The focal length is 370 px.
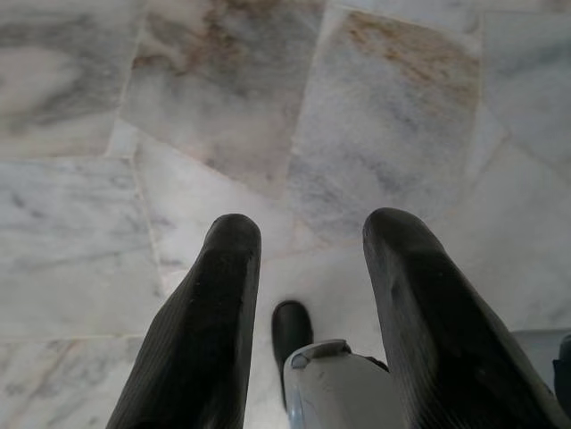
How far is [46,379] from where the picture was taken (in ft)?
1.995

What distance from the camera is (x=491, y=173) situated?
0.657m

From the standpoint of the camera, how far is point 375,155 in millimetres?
646

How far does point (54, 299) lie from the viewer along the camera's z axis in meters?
0.614

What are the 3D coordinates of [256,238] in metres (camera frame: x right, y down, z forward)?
(-0.008, 0.006, 0.094)

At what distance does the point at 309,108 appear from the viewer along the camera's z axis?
2.107 ft

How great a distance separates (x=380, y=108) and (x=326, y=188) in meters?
0.173

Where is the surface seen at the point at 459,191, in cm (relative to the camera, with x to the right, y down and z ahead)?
(30.5, -4.1, 65.2)

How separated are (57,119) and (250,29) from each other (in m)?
0.370

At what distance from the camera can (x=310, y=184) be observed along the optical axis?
2.093 feet

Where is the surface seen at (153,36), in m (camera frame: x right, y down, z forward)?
(-0.239, -0.312, 0.633)

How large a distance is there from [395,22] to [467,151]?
0.879 feet

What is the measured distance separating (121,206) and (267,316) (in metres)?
0.315

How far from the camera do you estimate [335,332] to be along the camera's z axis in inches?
24.83

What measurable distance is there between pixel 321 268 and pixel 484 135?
383mm

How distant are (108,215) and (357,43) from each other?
53.4 cm

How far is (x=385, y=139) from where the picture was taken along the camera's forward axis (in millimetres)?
648

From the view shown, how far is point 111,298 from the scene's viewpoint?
0.618 m
